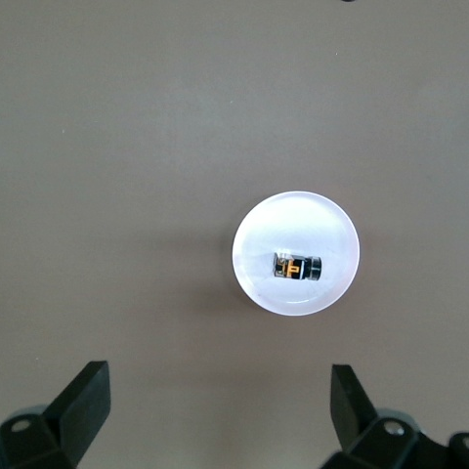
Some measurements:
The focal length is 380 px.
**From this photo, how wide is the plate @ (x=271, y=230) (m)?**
about 0.186 metres

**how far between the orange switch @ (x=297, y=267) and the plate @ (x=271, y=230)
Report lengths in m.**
about 0.069 metres

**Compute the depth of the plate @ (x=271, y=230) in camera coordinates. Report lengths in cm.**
about 56.1 centimetres

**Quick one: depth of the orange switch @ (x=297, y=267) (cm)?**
about 53.6 centimetres

